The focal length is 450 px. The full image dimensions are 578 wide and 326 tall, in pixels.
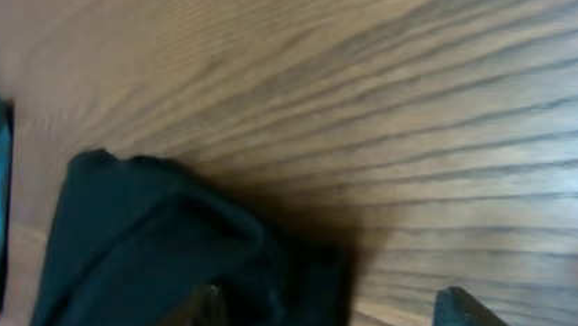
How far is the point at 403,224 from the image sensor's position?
0.556 ft

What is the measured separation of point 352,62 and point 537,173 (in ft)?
0.288

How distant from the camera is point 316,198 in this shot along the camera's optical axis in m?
0.203

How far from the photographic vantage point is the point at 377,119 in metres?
0.179

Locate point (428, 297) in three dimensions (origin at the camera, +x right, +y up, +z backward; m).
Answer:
(0.051, -0.049, -0.161)

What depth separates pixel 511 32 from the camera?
139 millimetres

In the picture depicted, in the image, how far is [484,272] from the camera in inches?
5.74

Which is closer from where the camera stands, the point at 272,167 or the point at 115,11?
the point at 272,167

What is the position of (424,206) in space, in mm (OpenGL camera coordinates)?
(50, -16, -163)

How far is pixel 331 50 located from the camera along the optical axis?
19.7 cm

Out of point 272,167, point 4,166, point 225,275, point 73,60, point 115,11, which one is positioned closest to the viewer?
point 225,275

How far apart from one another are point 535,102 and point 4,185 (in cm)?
62.5

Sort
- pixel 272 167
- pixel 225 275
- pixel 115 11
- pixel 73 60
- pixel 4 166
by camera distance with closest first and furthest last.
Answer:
pixel 225 275, pixel 272 167, pixel 115 11, pixel 73 60, pixel 4 166

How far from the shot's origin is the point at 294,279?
0.174m

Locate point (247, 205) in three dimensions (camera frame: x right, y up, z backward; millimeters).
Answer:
(-21, -22, -239)

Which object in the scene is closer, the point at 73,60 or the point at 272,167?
the point at 272,167

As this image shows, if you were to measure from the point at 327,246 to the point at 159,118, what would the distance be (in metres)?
0.171

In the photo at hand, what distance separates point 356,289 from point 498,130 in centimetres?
8.7

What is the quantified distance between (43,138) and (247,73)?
0.353m

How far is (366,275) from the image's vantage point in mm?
182

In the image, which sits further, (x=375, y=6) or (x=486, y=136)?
(x=375, y=6)

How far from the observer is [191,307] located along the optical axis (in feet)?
0.271

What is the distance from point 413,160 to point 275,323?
80mm
